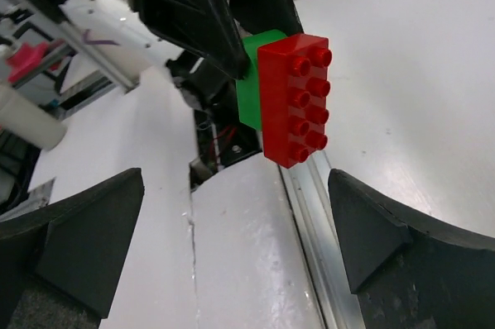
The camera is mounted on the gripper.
Question: Would moving the gripper 1 inch in its pointing direction leave it still before the green lego located at (248, 97)? Return JSON.
Answer: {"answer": true}

